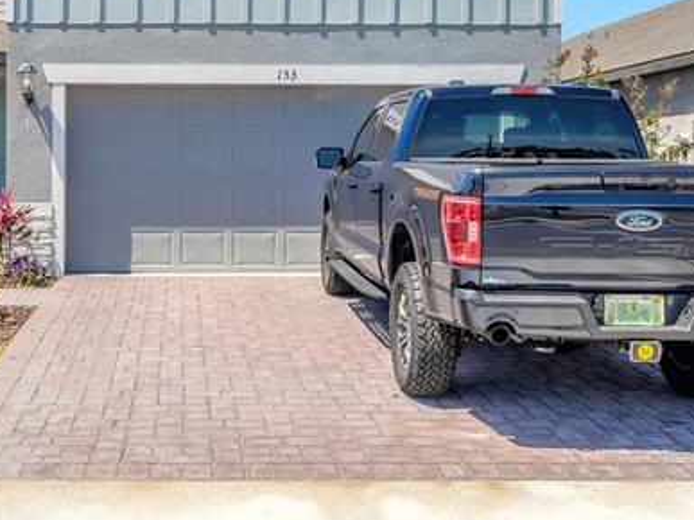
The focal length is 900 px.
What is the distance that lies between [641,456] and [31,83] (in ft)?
26.3

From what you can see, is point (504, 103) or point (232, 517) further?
point (504, 103)

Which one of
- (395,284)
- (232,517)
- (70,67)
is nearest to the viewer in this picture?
(232,517)

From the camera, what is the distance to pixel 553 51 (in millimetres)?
11574

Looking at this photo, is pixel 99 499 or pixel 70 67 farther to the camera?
pixel 70 67

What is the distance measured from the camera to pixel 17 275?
34.8 ft

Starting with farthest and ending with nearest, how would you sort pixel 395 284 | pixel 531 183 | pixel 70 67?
pixel 70 67, pixel 395 284, pixel 531 183

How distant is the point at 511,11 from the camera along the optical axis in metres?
11.4

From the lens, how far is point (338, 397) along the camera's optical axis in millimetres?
6473

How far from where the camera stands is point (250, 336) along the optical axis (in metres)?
8.24

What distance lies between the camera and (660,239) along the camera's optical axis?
5431mm

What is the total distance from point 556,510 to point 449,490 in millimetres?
522

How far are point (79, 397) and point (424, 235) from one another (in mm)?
2606

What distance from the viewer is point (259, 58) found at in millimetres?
10966

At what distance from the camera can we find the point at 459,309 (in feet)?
17.8

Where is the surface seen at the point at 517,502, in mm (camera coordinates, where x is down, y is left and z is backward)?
(1181, -813, -4831)

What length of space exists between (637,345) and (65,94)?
7699 millimetres

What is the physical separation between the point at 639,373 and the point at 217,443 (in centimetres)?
368

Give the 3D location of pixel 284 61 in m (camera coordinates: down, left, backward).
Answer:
(-2.47, 0.79, -11.02)

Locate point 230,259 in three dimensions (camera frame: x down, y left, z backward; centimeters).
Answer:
(-3, 151, -1148)

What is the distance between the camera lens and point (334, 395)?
6.51m

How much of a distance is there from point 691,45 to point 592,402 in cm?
989

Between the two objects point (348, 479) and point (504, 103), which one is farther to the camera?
point (504, 103)
